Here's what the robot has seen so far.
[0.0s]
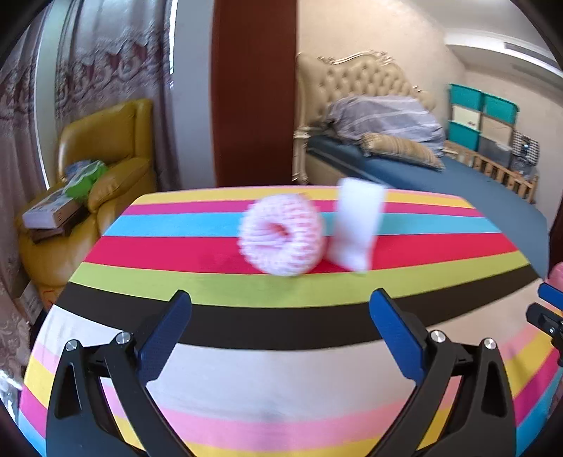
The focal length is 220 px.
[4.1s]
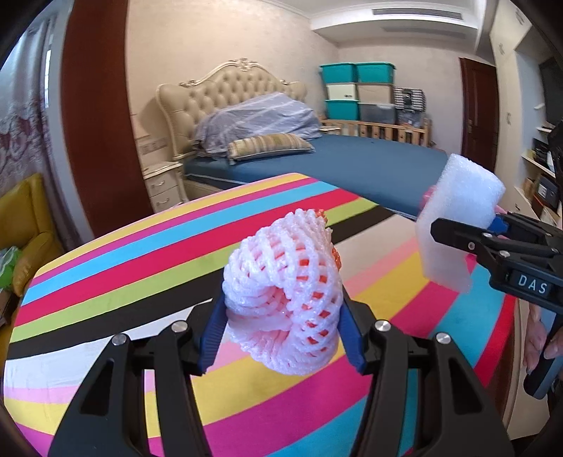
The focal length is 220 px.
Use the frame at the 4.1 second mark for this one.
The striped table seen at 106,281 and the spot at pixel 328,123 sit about 12 feet from each other.
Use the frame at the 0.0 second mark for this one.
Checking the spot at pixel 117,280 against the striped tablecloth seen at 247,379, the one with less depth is the striped tablecloth seen at 247,379.
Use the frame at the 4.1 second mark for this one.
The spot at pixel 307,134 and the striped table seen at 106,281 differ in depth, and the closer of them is the striped table seen at 106,281.
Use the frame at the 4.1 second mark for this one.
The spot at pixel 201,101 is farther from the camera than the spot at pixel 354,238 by 5 feet.
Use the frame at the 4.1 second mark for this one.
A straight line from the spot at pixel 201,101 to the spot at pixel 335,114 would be 8 feet long.
